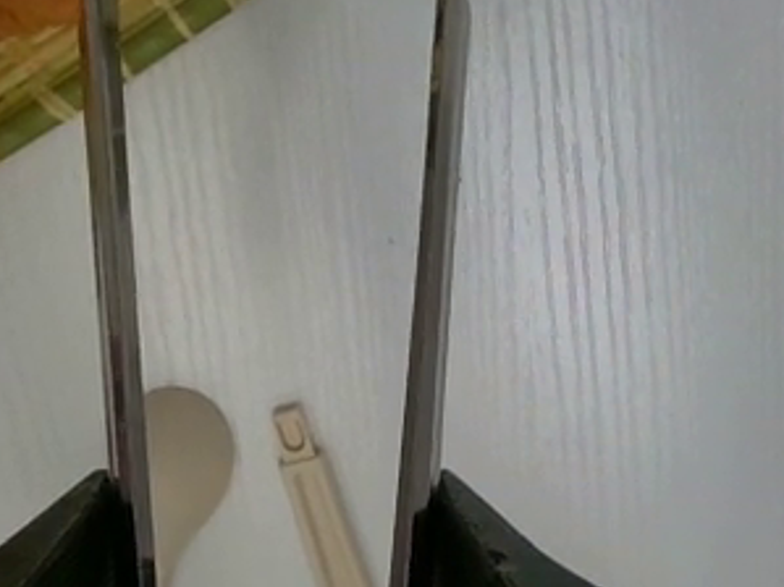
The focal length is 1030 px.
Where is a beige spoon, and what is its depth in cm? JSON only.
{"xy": [192, 446], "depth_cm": 28.2}
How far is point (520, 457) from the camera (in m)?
0.283
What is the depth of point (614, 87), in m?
0.249
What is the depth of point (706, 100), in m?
0.250
